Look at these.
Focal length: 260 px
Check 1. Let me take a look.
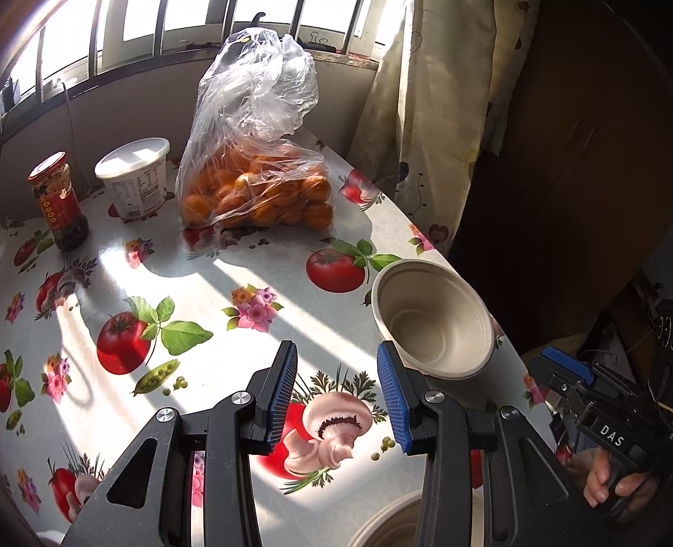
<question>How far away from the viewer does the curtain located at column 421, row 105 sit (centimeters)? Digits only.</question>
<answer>36.6</answer>
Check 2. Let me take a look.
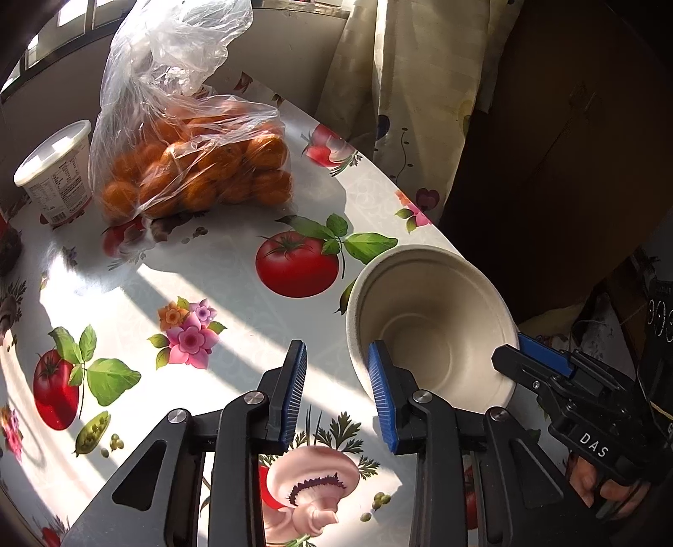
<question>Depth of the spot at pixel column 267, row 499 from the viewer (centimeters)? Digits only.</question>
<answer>11.4</answer>
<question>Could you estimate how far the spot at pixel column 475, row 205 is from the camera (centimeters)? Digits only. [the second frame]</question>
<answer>75.5</answer>
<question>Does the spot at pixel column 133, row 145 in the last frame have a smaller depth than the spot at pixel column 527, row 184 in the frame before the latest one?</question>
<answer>yes</answer>
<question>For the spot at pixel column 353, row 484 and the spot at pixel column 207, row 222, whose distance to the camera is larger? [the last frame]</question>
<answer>spot at pixel column 207, row 222</answer>
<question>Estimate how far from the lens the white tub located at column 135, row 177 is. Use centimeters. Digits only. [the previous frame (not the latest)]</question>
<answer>23.6</answer>
